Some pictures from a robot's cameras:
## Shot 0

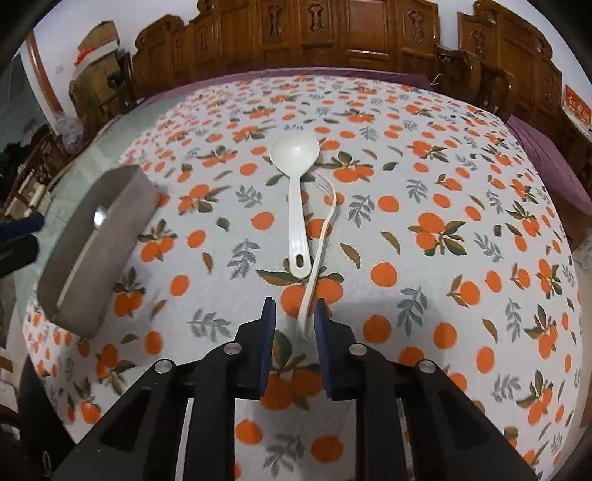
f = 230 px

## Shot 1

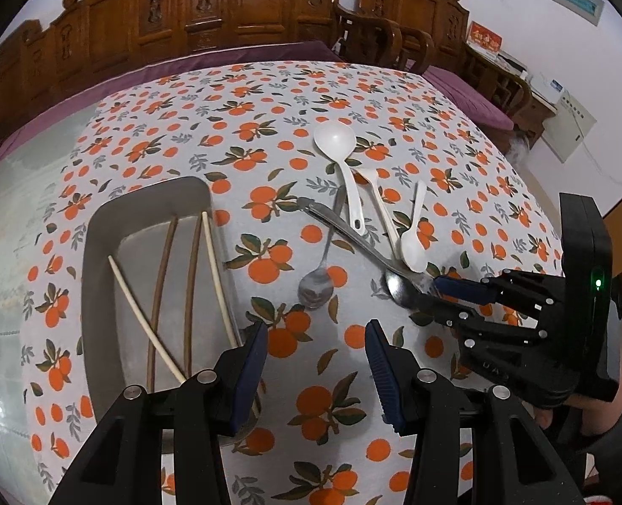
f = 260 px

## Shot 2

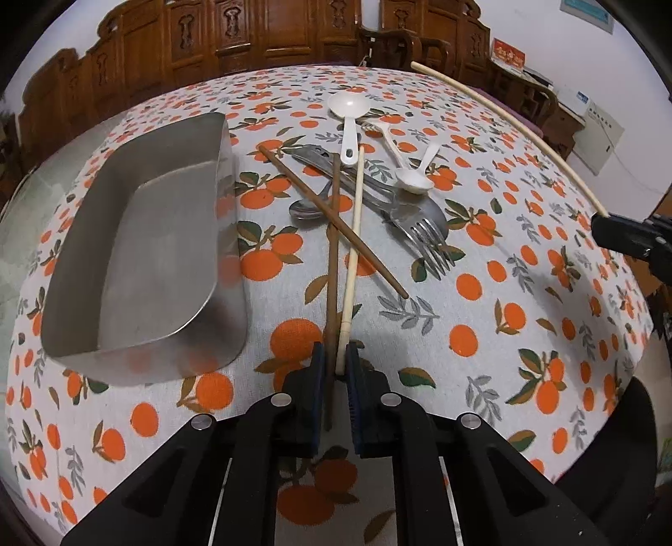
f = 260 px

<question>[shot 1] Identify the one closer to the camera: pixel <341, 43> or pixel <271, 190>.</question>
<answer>pixel <271, 190></answer>
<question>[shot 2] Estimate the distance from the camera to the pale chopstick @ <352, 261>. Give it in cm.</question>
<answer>16</answer>
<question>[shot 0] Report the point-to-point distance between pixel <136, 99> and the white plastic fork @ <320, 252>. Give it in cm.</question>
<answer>215</answer>
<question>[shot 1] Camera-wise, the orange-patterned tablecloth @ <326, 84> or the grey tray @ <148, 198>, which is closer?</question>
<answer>grey tray</answer>
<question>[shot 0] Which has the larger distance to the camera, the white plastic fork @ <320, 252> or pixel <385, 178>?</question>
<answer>pixel <385, 178></answer>
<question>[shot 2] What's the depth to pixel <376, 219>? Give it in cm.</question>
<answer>18</answer>
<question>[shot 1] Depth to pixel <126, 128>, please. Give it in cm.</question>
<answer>32</answer>
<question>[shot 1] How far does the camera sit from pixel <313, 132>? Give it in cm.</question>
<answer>34</answer>
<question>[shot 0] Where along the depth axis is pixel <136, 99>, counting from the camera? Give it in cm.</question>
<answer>126</answer>
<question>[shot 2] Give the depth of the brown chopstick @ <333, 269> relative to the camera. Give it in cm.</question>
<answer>16</answer>
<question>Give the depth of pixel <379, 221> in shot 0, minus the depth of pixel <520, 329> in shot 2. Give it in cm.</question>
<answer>4</answer>
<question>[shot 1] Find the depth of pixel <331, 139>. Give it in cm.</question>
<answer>31</answer>
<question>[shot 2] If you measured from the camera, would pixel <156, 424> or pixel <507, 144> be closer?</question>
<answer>pixel <156, 424></answer>
